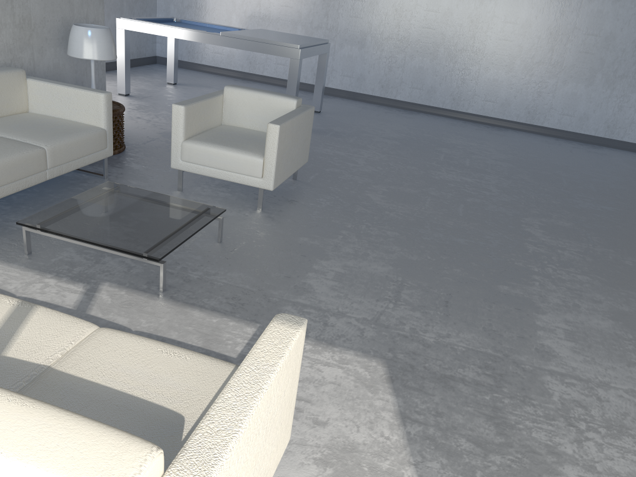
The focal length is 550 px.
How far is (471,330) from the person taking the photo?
8.81ft

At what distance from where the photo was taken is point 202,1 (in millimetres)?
8051

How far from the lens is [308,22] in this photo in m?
7.75

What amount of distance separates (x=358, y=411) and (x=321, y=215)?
1.89 meters

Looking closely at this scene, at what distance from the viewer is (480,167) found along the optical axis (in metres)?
5.48

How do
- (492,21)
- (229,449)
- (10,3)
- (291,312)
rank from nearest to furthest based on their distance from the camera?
(229,449)
(291,312)
(10,3)
(492,21)

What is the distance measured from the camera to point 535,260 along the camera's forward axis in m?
3.57

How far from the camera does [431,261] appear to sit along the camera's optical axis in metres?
3.34

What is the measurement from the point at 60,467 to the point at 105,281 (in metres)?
1.87

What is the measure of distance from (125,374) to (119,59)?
543 centimetres

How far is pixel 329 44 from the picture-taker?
6533 millimetres

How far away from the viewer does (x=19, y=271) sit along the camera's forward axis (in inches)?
103

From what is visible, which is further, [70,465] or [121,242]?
[121,242]

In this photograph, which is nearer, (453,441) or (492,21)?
(453,441)

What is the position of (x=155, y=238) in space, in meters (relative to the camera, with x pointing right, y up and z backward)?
(-0.79, 0.00, -2.71)

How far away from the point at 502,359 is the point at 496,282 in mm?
792

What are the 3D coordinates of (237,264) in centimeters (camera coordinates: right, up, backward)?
(-43, -14, -298)

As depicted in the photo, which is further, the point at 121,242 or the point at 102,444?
the point at 121,242

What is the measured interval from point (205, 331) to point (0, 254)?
1.20 m

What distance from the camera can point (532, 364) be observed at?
8.17 feet

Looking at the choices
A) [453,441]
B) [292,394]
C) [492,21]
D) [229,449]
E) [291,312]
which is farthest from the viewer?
[492,21]

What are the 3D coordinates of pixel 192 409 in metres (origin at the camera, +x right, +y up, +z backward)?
(-0.32, -0.44, -1.43)

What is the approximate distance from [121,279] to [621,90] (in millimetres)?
6768
